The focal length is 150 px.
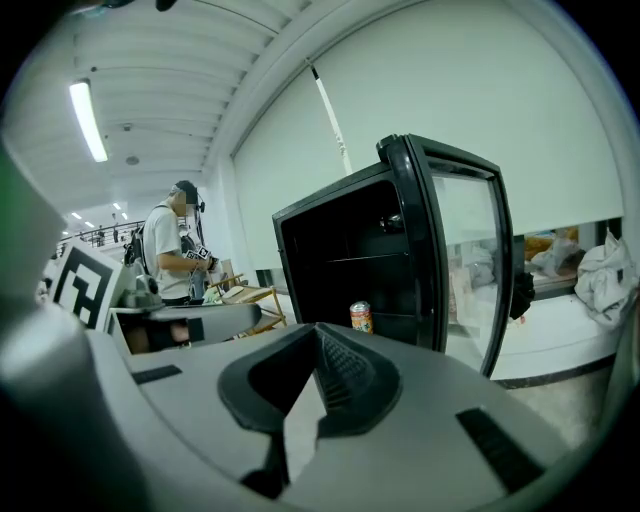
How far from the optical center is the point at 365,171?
0.795 feet

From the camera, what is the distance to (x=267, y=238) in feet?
5.33

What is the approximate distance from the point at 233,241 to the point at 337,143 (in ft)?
5.85

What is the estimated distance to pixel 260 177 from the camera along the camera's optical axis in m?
1.49

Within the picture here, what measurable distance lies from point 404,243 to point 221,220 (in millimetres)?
2433

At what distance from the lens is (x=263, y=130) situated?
132.4cm

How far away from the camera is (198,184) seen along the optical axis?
7.922ft

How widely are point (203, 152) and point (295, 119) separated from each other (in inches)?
80.97

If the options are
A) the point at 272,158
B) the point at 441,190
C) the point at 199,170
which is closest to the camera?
the point at 441,190

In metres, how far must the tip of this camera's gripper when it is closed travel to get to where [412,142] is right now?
0.22

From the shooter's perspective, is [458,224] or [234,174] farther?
[234,174]

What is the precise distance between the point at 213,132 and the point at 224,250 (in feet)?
6.06

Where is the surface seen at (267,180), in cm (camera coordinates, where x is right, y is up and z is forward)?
(-52.9, 74.8, 141.5)

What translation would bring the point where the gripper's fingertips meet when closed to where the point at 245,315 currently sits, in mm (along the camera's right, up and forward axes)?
(-53, 2, 4)

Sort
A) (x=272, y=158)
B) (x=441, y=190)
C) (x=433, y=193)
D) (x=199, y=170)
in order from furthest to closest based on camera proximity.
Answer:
(x=199, y=170), (x=272, y=158), (x=441, y=190), (x=433, y=193)

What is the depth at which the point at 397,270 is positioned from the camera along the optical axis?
0.52 m

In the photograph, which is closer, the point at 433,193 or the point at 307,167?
the point at 433,193

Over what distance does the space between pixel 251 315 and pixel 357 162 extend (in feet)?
3.17

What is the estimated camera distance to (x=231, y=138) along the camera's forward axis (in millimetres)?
1592

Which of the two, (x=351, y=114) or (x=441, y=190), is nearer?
(x=441, y=190)

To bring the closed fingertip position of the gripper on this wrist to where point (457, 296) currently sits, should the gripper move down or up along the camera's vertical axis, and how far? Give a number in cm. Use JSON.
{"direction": "down", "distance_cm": 15.5}

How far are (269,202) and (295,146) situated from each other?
0.60 meters

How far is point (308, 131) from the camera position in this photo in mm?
978

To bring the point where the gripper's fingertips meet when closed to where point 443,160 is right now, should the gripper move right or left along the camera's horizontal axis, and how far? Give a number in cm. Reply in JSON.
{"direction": "right", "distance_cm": 19.2}

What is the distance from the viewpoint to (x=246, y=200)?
1790 millimetres

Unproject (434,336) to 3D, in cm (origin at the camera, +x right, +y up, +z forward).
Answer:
(15.6, -11.2, 16.0)

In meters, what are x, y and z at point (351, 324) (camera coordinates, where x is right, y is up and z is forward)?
(0.143, -0.316, 0.627)
